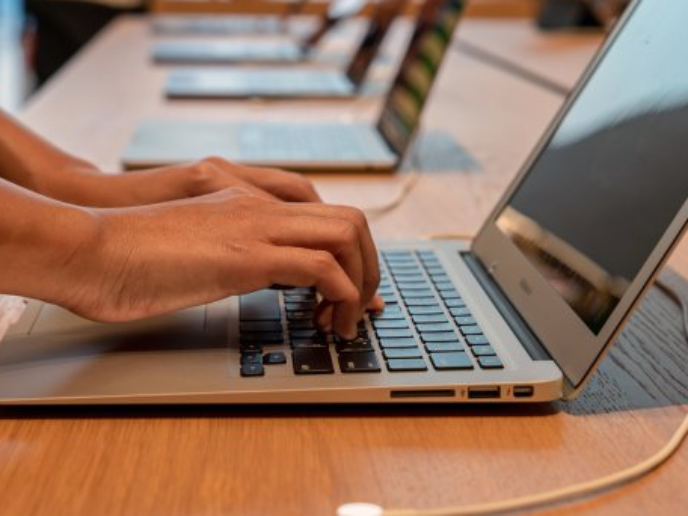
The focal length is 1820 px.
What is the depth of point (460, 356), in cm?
70.1
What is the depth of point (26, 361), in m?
0.707
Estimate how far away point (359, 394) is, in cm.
68.0
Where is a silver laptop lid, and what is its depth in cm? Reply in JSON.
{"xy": [663, 119], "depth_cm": 76.6}
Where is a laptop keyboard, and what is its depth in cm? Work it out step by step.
Location: (380, 338)
Edges: (239, 335), (480, 326)
Size in pixels = √((480 − 239)² + (335 − 326)²) = 241 px
Physical size ≈ 9.7 cm
Depth = focal length × physical size ÷ size in pixels = 1820 × 9.7 ÷ 241 = 73.3 cm
